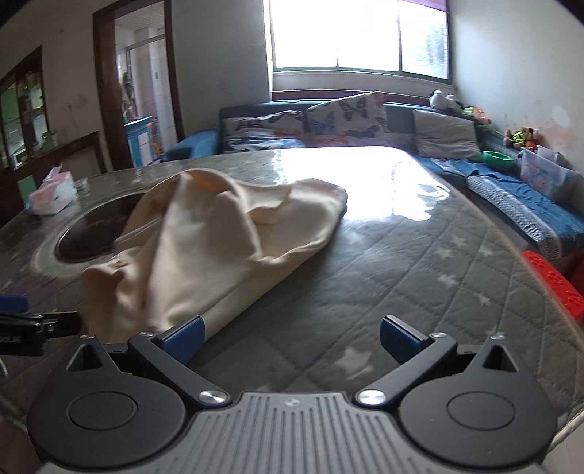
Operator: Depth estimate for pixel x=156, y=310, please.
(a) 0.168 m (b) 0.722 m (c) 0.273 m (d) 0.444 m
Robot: a
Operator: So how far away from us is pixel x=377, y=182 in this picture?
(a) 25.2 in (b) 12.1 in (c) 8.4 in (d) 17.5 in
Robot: d
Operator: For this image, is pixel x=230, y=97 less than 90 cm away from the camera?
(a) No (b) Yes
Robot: a
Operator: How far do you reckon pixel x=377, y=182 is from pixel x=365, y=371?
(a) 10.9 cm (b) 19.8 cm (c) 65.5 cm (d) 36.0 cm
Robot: d
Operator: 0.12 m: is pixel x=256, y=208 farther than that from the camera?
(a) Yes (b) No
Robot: a
